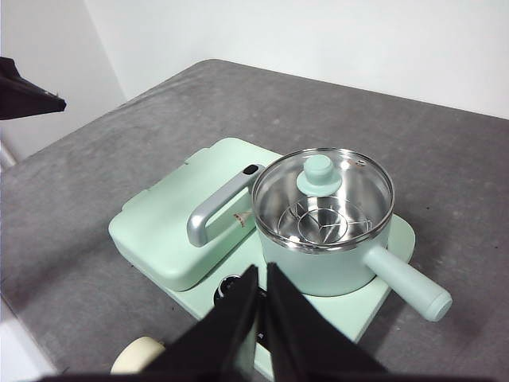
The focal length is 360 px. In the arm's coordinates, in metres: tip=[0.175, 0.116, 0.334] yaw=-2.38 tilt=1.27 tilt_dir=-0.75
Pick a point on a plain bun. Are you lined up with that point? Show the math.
Plain bun: at (139, 355)
Where the gripper would land if lowered straight down: below the picture
Gap right in the picture ~ -0.184 m
Gap up in the picture ~ 0.122 m
Picture right, in the arm's axes = (cos(yaw), sin(yaw)) = (cos(-2.38), sin(-2.38)) = (-0.724, -0.690)
Picture up, in the arm's axes = (-sin(yaw), cos(yaw)) = (0.690, -0.724)
Move = gap right * picture right + gap up * picture up = -0.184 * (-0.724, -0.690) + 0.122 * (0.690, -0.724) = (0.217, 0.039) m
New position = tip + move = (0.175, 0.116) + (0.217, 0.039) = (0.392, 0.155) m
Distance to move = sqrt(0.217**2 + 0.039**2) = 0.220 m
Lined up (within 0.02 m)? 0.220 >= 0.02, so no
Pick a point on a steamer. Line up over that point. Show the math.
Steamer: at (334, 274)
Where the gripper would land if lowered straight down: below the picture
Gap right in the picture ~ 0.040 m
Gap up in the picture ~ 0.159 m
Picture right, in the arm's axes = (cos(yaw), sin(yaw)) = (cos(-2.38), sin(-2.38)) = (-0.724, -0.690)
Picture up, in the arm's axes = (-sin(yaw), cos(yaw)) = (0.690, -0.724)
Move = gap right * picture right + gap up * picture up = 0.040 * (-0.724, -0.690) + 0.159 * (0.690, -0.724) = (0.081, -0.143) m
New position = tip + move = (0.175, 0.116) + (0.081, -0.143) = (0.256, -0.027) m
Distance to move = sqrt(0.081**2 + (-0.143)**2) = 0.164 m
Lined up before the move (within 0.02 m)? 0.164 >= 0.02, so no
